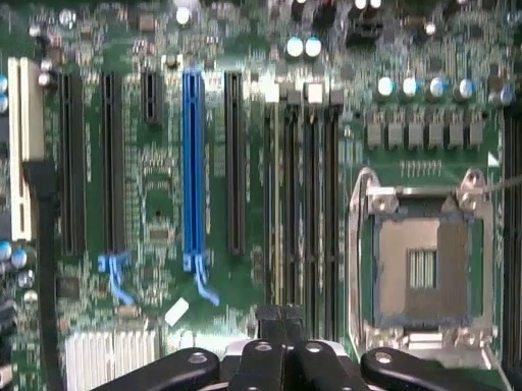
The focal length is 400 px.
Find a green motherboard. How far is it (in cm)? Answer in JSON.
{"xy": [160, 190], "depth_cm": 20.4}
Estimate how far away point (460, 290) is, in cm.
20.6
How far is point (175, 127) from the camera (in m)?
0.204
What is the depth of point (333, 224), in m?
0.205
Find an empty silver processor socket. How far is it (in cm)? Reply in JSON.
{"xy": [423, 261], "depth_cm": 20.6}
